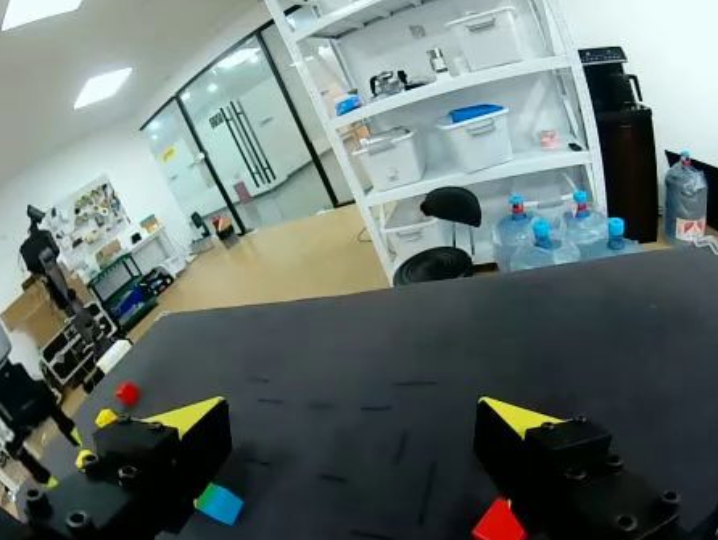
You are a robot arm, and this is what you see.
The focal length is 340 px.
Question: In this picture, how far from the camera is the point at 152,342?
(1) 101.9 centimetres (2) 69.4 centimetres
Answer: 2

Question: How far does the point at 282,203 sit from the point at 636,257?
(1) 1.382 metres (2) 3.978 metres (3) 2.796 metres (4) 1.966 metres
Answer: 2

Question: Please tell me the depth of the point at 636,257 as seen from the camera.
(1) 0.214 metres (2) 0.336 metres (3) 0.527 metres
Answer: 2

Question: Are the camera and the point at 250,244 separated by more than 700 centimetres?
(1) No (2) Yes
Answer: 1

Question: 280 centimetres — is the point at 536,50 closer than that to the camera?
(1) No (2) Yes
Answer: 2

